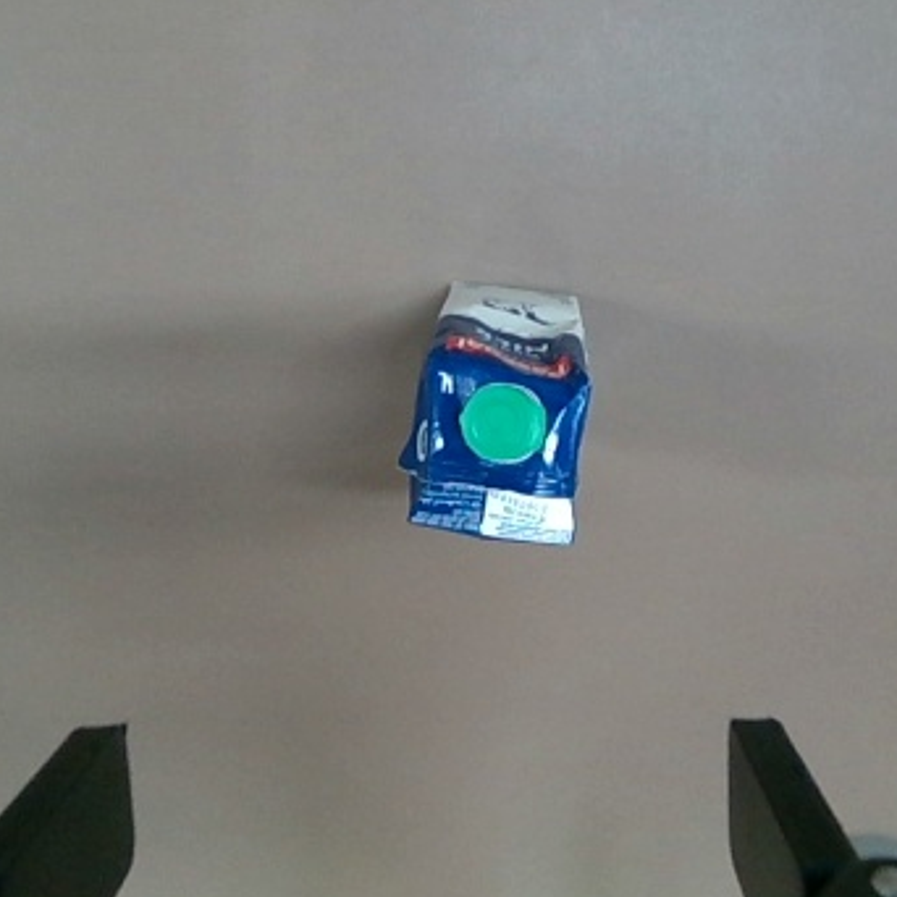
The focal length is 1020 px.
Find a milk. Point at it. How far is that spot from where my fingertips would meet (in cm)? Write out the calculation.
Where the fingertips would meet: pixel (429, 738), depth ≈ 16.4 cm
Milk: pixel (499, 415), depth ≈ 40.7 cm
Ahead = object depth - fingertip depth = 40.7 - 16.4 = 24.3 cm
Right of the fingertips ≈ 1.2 cm
Down from the fingertips ≈ -4.1 cm
Total distance = √(ahead² + right² + down²) = √(24.3² + 1.2² + (-4.1)²) = 24.7 cm
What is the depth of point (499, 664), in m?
0.65
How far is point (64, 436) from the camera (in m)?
0.62
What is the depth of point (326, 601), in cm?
64.1
